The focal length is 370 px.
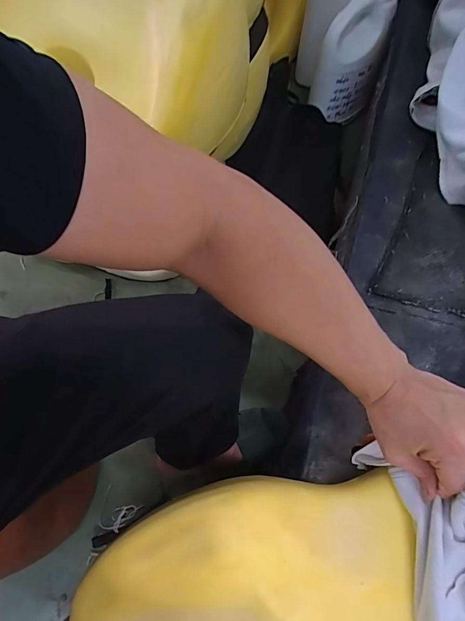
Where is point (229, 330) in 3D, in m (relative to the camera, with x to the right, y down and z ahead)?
(-0.003, 0.025, 0.369)

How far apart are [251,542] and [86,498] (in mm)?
414

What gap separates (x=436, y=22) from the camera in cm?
69.2

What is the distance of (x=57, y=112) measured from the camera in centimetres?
19.1

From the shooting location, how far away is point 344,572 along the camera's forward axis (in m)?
0.342

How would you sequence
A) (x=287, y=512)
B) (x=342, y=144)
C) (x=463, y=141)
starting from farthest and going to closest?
(x=342, y=144), (x=463, y=141), (x=287, y=512)

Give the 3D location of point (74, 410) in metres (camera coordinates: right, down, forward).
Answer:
(-0.137, 0.090, 0.310)

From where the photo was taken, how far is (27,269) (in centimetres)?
96.5

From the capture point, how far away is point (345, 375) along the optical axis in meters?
0.328

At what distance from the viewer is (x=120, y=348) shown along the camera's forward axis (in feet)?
1.093

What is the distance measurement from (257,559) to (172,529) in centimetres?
8.5

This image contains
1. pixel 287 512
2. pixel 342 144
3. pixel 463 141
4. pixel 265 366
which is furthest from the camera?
pixel 342 144

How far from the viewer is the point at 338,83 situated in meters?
0.984

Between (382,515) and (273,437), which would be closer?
(382,515)

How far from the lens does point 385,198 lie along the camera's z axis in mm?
651

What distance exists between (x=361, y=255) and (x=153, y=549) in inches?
20.33

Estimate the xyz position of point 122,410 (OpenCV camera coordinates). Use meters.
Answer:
(-0.099, 0.094, 0.323)

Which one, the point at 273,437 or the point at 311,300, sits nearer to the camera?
the point at 311,300

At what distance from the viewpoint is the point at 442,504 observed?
33.3cm

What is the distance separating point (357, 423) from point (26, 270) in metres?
0.879

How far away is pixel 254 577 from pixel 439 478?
192mm

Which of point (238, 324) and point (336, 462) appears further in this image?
point (336, 462)

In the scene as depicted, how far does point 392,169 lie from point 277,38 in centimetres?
78.1
